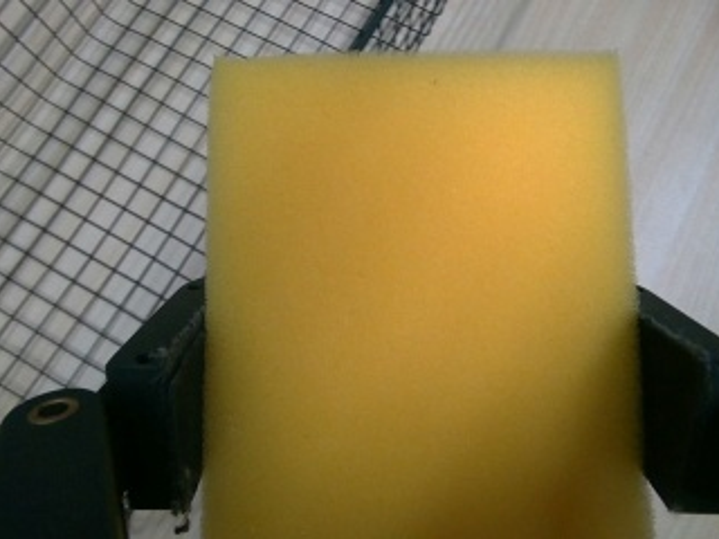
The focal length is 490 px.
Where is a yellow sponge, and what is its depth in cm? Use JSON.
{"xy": [421, 391], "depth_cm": 7.4}
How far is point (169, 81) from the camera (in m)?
0.235
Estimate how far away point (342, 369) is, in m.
0.074
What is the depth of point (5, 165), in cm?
22.8
